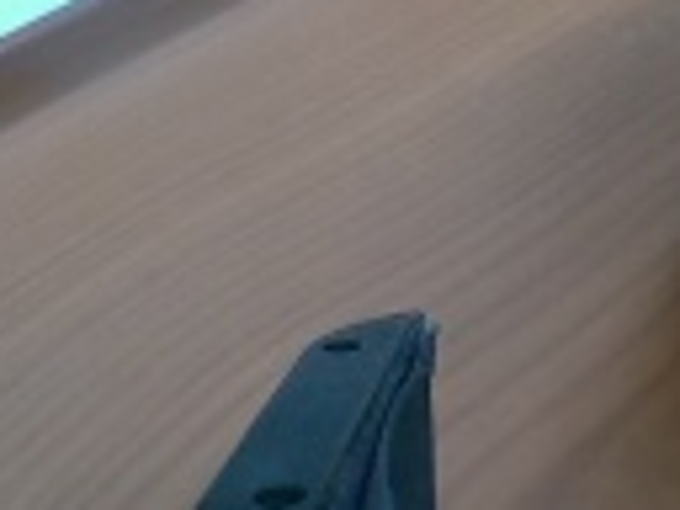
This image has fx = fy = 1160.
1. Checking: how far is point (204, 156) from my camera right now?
around 0.207 m
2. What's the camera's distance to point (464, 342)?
around 0.192 m
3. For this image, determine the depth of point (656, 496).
around 0.179 m
